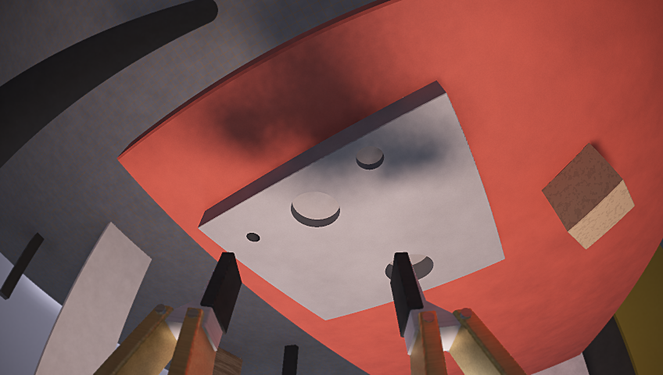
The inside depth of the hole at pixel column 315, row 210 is 0.8 cm.
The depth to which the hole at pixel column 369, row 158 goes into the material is 0.6 cm.
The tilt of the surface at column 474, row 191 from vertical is 90°.
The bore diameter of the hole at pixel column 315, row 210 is 3.6 cm.
